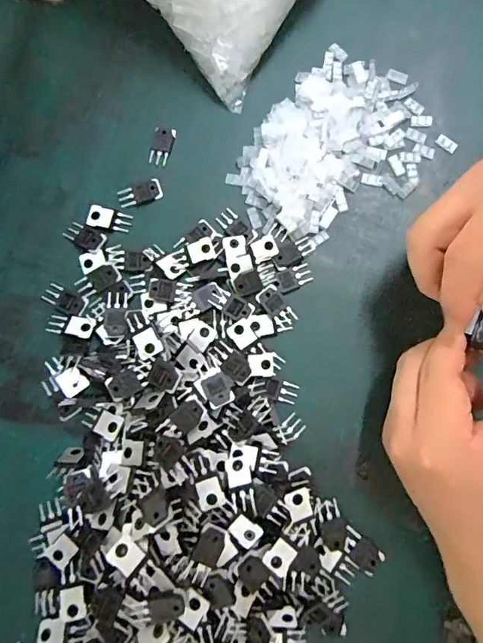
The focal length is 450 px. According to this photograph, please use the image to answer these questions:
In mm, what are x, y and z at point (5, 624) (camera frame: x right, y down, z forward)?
(-146, 188, 316)

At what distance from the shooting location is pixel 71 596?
298mm

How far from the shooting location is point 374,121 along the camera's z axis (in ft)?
1.056

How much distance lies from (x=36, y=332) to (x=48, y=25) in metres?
0.248

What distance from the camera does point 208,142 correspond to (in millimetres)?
334

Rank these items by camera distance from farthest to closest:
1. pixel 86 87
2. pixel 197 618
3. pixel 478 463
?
pixel 86 87, pixel 197 618, pixel 478 463

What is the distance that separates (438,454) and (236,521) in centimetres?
12.4

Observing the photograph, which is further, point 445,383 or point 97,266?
point 97,266

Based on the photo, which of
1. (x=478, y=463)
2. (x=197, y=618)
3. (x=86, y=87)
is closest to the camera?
(x=478, y=463)

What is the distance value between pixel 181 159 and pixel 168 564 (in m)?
0.264

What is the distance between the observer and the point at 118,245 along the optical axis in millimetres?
329

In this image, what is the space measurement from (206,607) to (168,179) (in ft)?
0.899

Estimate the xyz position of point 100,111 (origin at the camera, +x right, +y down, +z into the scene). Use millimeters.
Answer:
(-109, -165, 346)

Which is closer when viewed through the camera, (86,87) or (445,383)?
(445,383)

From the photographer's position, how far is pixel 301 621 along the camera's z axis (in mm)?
289

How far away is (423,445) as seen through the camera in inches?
9.05

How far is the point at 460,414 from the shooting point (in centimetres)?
22.9

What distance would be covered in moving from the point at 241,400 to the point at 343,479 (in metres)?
0.084

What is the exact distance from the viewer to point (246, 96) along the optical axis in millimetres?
336

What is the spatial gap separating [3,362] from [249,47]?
0.286 meters

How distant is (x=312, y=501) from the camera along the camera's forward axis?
11.54 inches

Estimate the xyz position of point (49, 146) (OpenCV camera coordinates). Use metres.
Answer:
(-0.147, -0.136, 0.347)
